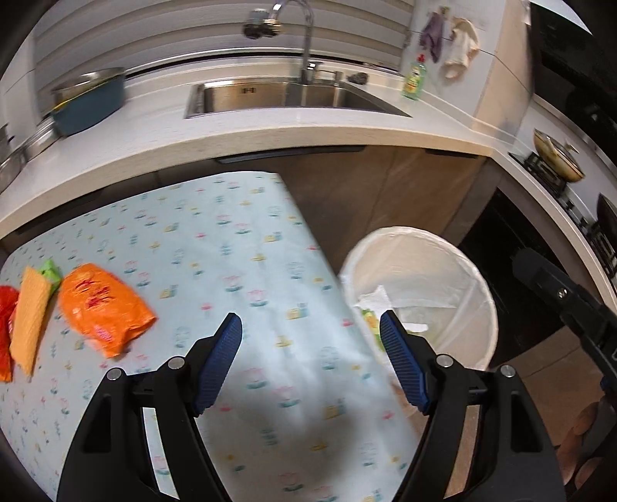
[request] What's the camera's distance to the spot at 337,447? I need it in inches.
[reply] 5.6
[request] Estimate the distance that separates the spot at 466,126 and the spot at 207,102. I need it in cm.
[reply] 95.6
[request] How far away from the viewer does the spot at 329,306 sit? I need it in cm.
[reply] 22.8
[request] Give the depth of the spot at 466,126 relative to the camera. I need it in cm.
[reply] 69.0
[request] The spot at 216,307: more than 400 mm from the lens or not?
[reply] No
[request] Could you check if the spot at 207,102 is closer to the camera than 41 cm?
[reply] No
